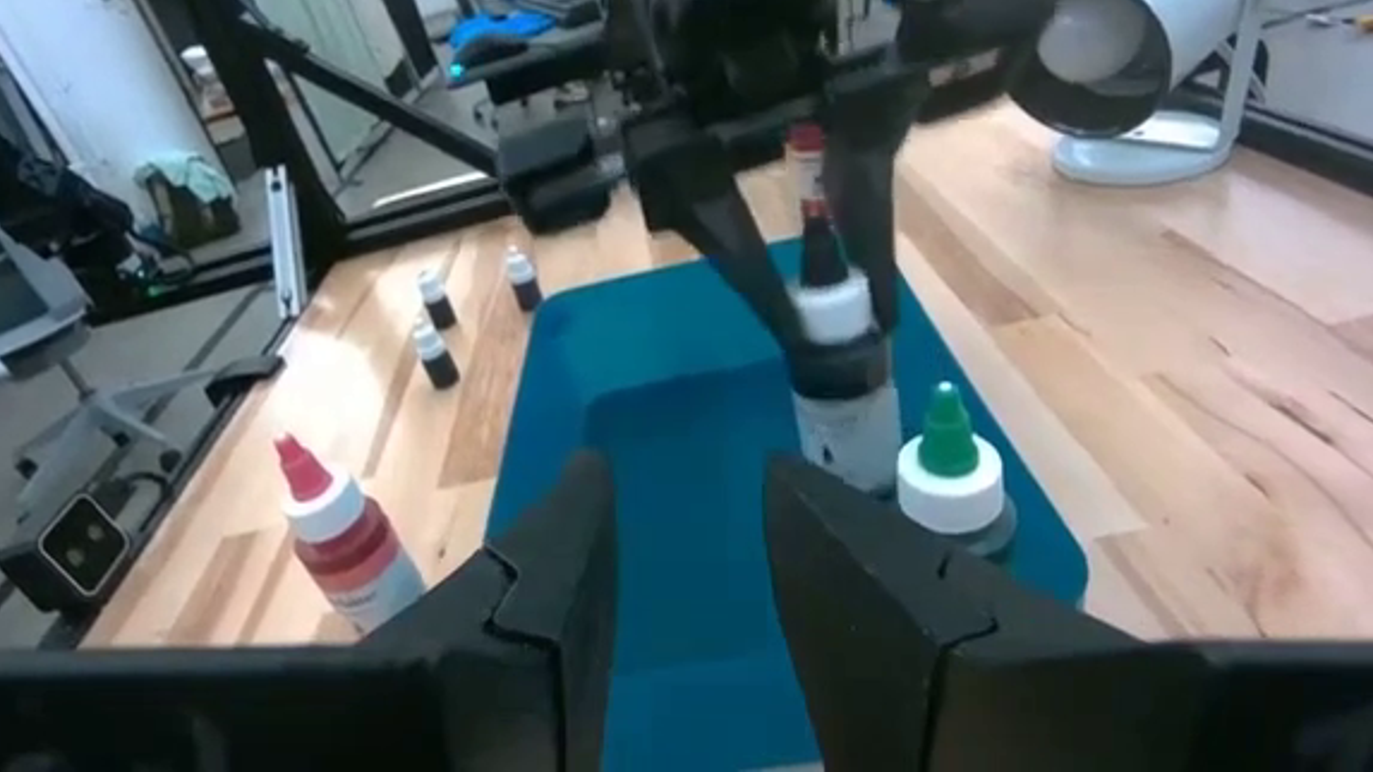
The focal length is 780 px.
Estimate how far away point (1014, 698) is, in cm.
5.0
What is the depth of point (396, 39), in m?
5.122
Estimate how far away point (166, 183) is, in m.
3.703
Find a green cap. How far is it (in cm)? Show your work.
Position in the image: (945, 451)
Opposite edges: (947, 382), (947, 475)
Span in pixels = 475 - 382 = 93 px
Physical span ≈ 2.5 cm
Depth = focal length * physical span / span in pixels = 780 * 2.5 / 93 = 21.0 cm
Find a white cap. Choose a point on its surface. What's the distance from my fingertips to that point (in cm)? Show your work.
Where the fingertips would meet: at (692, 478), depth ≈ 10.9 cm
White cap: at (952, 507), depth ≈ 20.8 cm
Forward = object depth - fingertip depth = 20.8 - 10.9 = 9.9 cm
Right of the fingertips ≈ 7.9 cm
Down from the fingertips ≈ 2.5 cm
Total distance = sqrt(forward^2 + right^2 + down^2) = sqrt(9.9^2 + 7.9^2 + 2.5^2) = 12.9 cm
